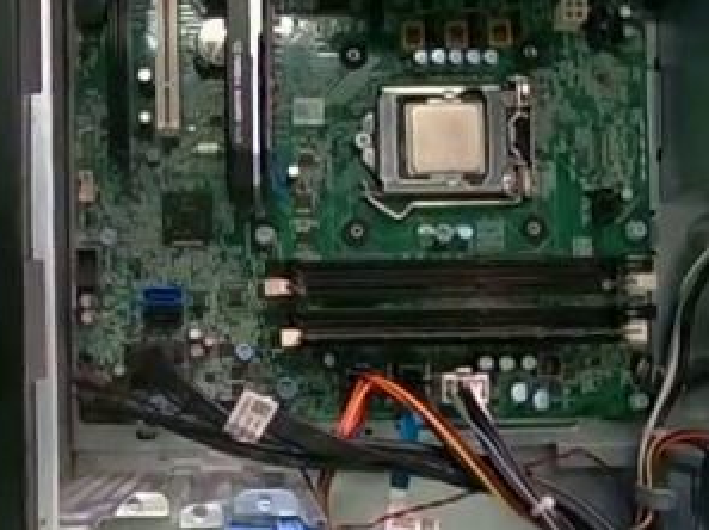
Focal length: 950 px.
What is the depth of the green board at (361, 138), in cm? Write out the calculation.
Physical size ≈ 24.3 cm
Opposite edges: (73, 135), (648, 141)
Size in the image = sqrt((648 - 73)^2 + (141 - 135)^2) = 575 px
Distance = focal length * physical size / size in the image = 950 * 24.3 / 575 = 40.1 cm
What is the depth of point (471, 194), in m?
0.394
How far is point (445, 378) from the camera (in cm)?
37.6
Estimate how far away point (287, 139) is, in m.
0.400
